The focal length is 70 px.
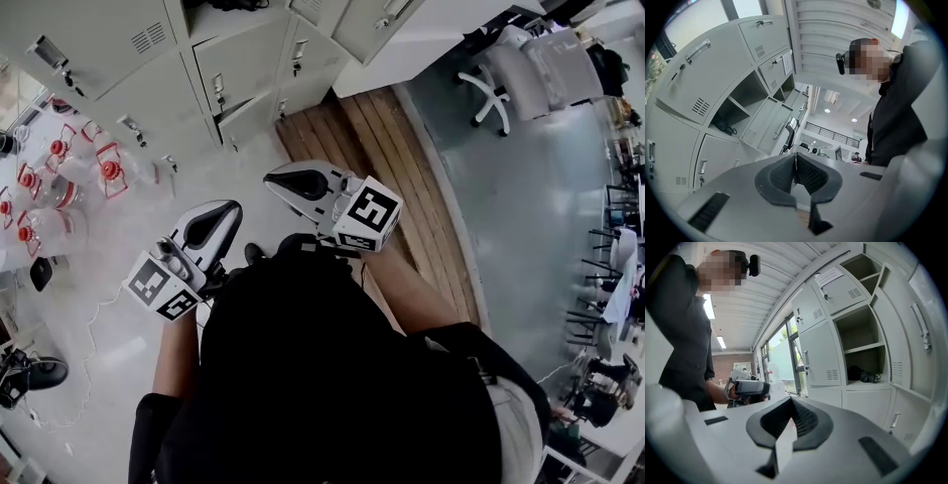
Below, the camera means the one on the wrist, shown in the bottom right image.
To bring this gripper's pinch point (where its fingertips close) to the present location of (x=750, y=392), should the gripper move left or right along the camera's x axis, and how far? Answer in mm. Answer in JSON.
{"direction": "left", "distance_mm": 98}

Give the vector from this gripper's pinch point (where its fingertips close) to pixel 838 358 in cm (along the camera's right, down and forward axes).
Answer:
(28.0, -7.8, 29.8)

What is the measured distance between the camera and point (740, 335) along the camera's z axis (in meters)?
2.683

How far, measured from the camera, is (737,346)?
11.599 ft

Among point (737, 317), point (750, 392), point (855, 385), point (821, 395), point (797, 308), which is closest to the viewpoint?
point (750, 392)

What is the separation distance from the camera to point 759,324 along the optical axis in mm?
2433

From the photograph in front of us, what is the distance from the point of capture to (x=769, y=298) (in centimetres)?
144.5

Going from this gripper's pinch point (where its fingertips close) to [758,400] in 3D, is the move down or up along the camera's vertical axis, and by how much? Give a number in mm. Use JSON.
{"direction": "down", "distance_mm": 53}

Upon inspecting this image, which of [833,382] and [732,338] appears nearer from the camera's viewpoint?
[833,382]

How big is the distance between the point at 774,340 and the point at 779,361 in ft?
3.100

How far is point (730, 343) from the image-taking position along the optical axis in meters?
2.929

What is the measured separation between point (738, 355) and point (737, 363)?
1.798 feet

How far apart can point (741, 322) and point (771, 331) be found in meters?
1.205

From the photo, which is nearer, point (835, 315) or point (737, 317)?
point (835, 315)

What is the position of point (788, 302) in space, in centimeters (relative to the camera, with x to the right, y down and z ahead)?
(-15.5, -148.1, 146.2)

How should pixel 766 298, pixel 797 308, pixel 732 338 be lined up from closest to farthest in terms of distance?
pixel 797 308 → pixel 766 298 → pixel 732 338

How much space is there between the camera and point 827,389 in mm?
473

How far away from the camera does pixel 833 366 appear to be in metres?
0.432

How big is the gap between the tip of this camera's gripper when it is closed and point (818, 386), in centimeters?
48.4

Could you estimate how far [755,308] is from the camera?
5.362ft

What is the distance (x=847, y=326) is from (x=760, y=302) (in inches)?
84.54

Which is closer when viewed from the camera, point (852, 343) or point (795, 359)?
point (852, 343)

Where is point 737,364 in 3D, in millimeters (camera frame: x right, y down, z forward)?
(-3660, 136, 3852)

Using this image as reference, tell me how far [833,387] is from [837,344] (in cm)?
28.7

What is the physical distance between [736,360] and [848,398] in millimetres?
5346

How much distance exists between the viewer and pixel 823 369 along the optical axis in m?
0.478

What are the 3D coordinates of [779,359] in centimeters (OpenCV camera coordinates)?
(-56.9, -11.5, 262.2)
